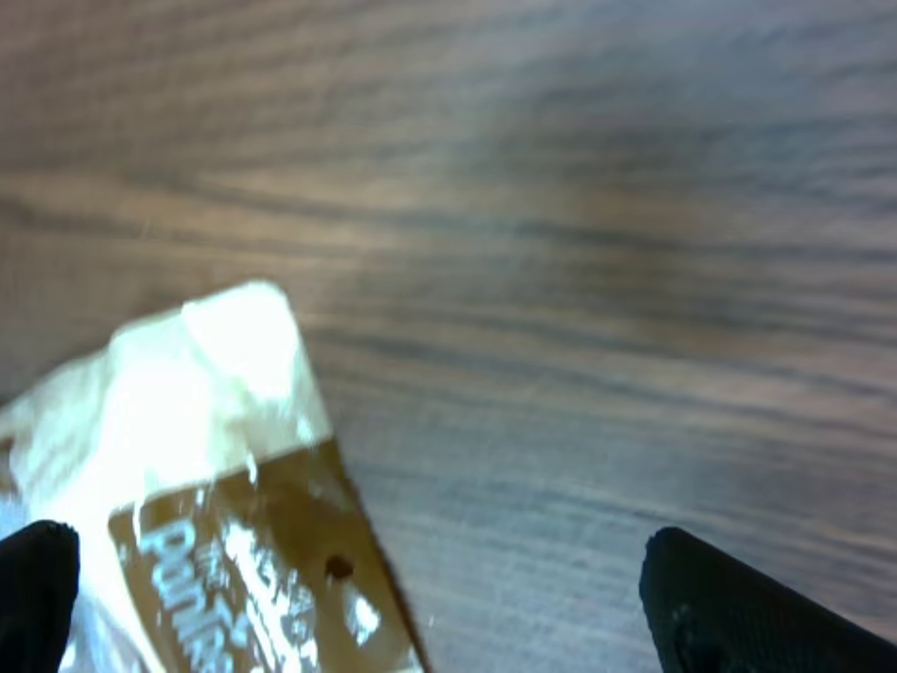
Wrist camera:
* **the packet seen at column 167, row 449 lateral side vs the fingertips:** left
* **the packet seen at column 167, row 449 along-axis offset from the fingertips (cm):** 6.7
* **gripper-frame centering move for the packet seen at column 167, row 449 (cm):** left by 5.4, down by 2.8
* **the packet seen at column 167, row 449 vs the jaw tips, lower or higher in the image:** higher
